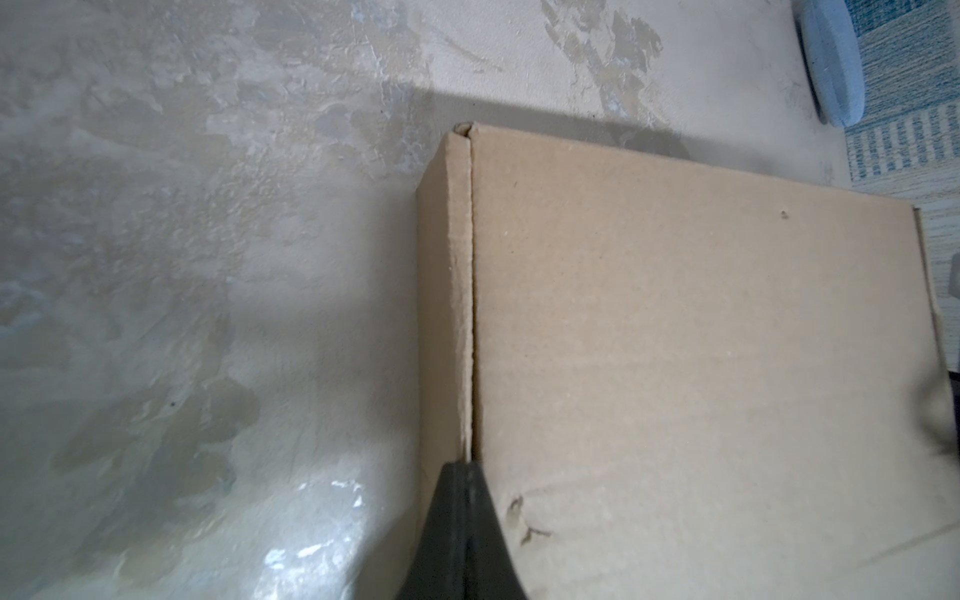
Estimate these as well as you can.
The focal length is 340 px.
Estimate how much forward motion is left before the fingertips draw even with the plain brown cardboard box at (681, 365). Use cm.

4.8

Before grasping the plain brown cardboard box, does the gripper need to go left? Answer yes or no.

No

